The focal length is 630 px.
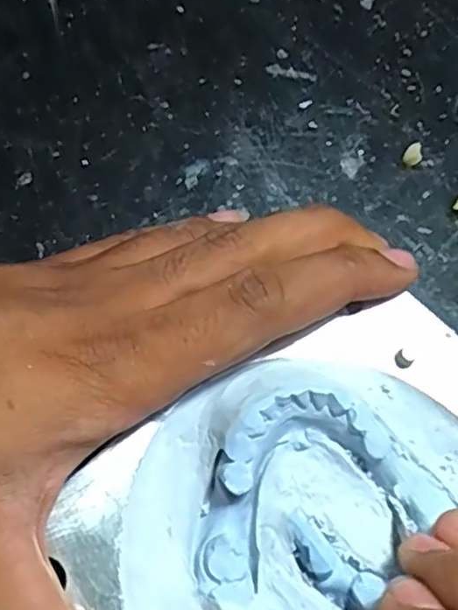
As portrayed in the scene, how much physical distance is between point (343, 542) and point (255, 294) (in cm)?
6.6

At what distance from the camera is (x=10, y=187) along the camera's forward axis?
0.232 metres

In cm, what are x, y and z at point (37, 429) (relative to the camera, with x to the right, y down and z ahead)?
(-4.4, 2.8, 14.1)

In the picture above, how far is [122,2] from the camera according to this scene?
0.880 feet

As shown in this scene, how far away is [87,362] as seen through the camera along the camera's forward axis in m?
0.150

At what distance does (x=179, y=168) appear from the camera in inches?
9.45

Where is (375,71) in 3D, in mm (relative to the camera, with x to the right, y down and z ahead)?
(60, -97, 265)

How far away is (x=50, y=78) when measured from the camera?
0.250m

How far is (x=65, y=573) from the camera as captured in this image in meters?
0.152

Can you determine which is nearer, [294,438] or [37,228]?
[294,438]

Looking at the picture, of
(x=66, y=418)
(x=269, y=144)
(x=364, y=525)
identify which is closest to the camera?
(x=66, y=418)

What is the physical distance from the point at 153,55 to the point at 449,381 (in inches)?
6.85

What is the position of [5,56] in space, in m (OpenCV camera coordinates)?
(-0.094, -0.105, 0.254)

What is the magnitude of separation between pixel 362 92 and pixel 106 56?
10.7 cm

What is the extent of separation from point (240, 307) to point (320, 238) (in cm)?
3.8

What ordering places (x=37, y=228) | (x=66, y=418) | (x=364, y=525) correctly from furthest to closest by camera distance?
(x=37, y=228), (x=364, y=525), (x=66, y=418)

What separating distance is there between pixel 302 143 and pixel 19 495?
6.71 inches

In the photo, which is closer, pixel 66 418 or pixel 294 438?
pixel 66 418

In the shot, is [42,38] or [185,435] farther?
[42,38]

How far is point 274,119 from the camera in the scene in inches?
9.92

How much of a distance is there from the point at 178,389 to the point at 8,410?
0.042m

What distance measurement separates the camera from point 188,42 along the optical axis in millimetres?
265

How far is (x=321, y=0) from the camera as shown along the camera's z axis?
0.278 m
